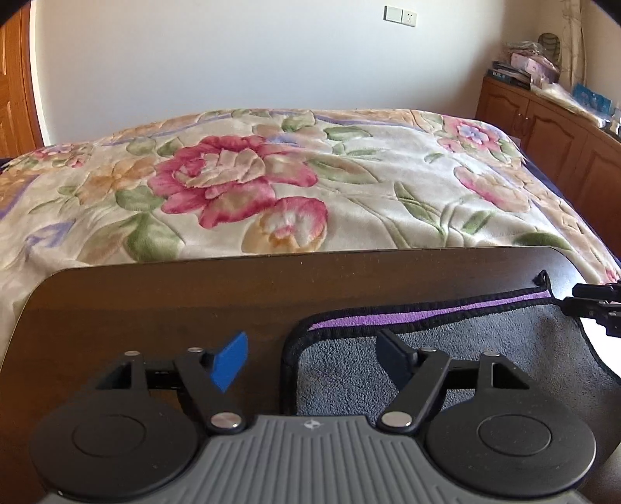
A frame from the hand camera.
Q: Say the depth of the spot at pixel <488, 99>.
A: About 1211 mm.
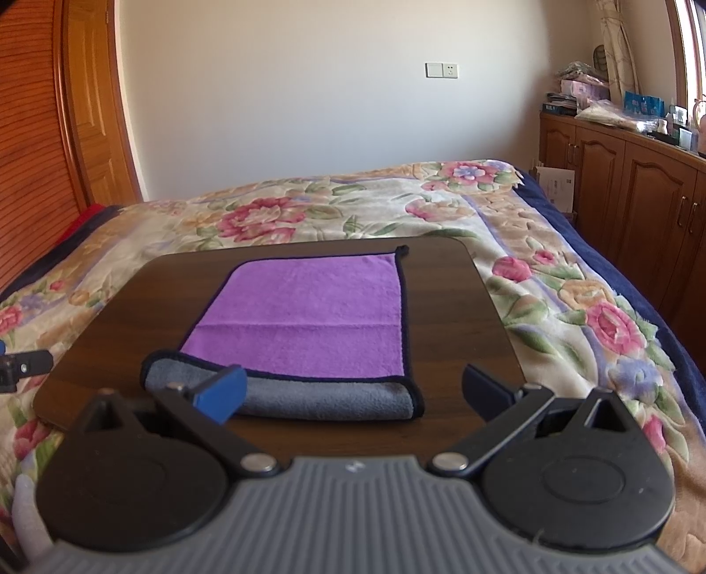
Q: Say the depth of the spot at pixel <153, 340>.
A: About 405 mm.
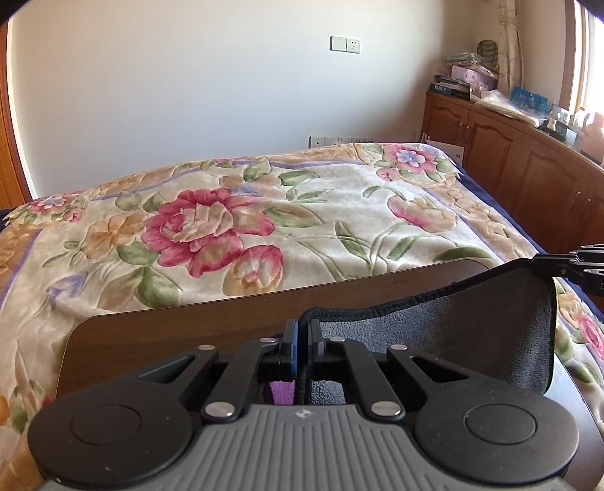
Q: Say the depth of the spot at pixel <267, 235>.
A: About 500 mm.
